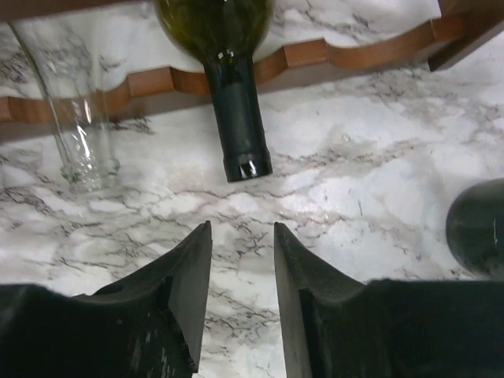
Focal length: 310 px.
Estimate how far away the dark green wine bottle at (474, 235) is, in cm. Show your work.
Physical size: about 6.0 cm
Endpoints: (474, 186), (474, 272)
Size in the image = 272 - 186 = 86 px
Distance = focal length * physical size / size in the image = 310 * 6.0 / 86 = 21.6 cm
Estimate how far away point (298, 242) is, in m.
0.116
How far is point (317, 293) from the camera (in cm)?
6.9
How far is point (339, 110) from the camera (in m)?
0.229
